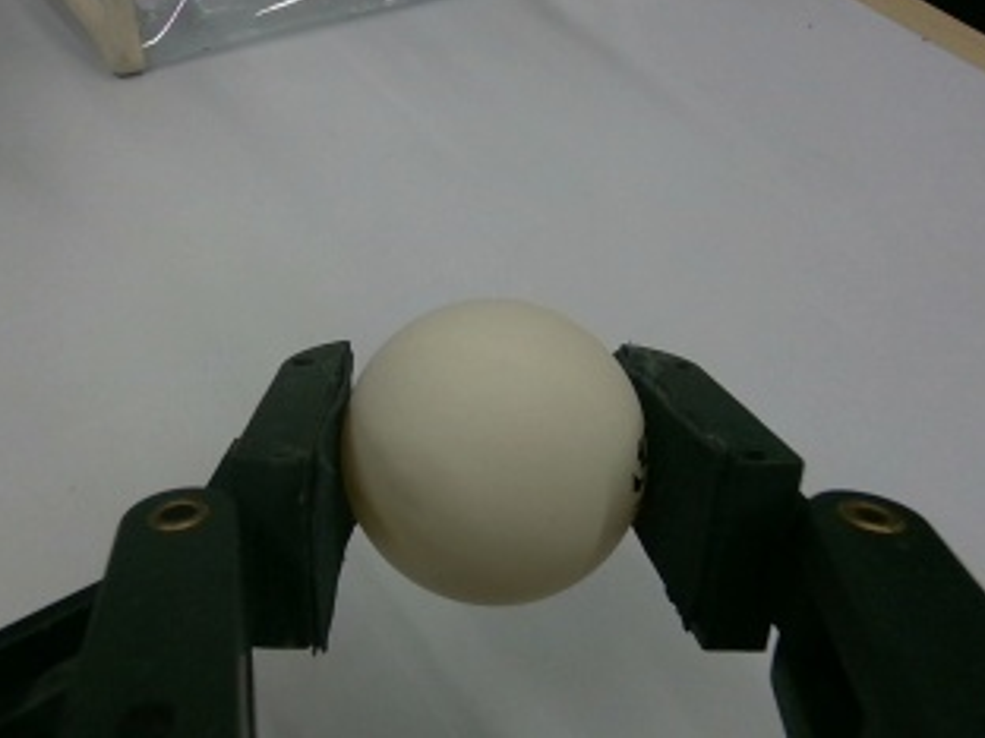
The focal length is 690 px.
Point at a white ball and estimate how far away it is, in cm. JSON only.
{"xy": [490, 436], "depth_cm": 6.6}
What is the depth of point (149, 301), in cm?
18.9
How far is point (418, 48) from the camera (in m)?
0.277
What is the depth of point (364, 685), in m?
0.140
